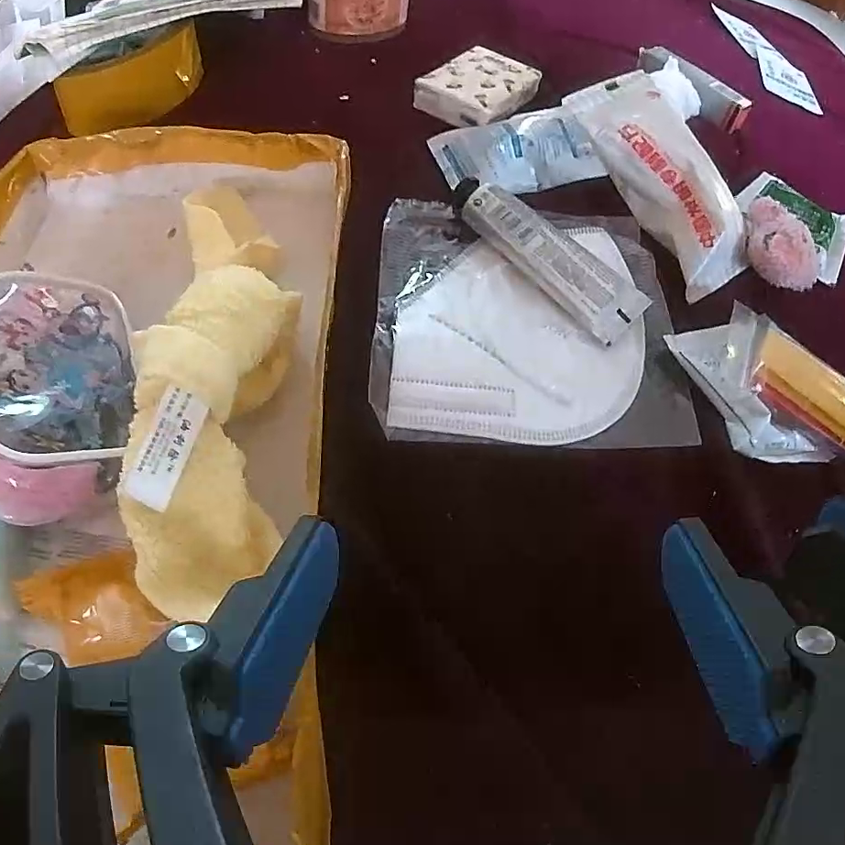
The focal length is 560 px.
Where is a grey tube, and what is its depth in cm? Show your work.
Location: (555, 266)
Opposite edges: (477, 186), (632, 322)
Size in pixels = sqrt((632 - 477)^2 + (322 - 186)^2) = 206 px
True size ≈ 9.6 cm
Distance = focal length * true size / size in pixels = 560 * 9.6 / 206 = 26.1 cm
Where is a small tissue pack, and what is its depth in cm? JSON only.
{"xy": [477, 87], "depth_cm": 31.2}
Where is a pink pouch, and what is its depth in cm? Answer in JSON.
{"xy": [42, 385], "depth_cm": 13.7}
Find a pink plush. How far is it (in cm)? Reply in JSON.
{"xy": [780, 243], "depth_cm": 27.3}
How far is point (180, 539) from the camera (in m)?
0.127
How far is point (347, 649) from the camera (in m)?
0.160
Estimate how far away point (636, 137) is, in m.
0.261
